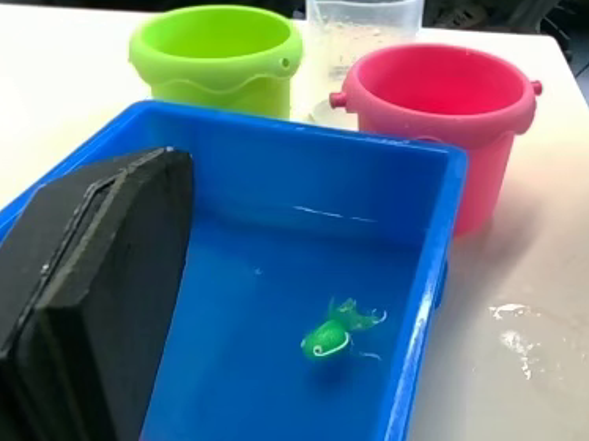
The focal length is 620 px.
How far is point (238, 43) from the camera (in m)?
0.456
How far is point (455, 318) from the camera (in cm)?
32.1
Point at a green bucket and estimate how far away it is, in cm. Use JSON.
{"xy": [210, 68], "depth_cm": 37.2}
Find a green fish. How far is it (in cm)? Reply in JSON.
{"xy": [328, 340], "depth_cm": 27.9}
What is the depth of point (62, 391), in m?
0.061
